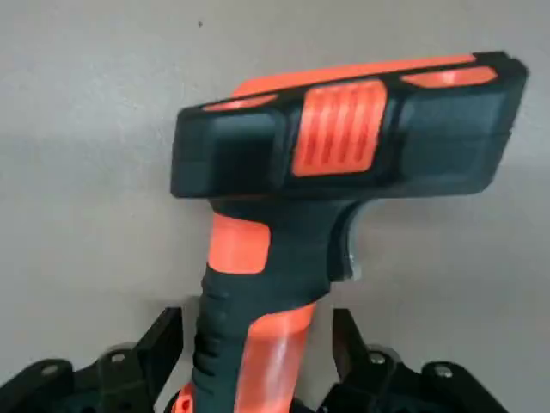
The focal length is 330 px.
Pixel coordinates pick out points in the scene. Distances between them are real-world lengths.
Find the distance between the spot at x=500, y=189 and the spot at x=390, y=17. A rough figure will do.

0.10 m

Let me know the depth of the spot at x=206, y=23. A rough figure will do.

0.14 m

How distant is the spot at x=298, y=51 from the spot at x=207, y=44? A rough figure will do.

0.04 m

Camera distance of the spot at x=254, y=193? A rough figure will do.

0.10 m

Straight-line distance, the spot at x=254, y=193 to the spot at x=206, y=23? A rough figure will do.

0.09 m

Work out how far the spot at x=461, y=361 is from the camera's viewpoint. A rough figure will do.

0.18 m

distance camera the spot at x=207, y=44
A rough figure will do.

0.14 m

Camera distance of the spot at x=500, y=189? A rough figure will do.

0.16 m

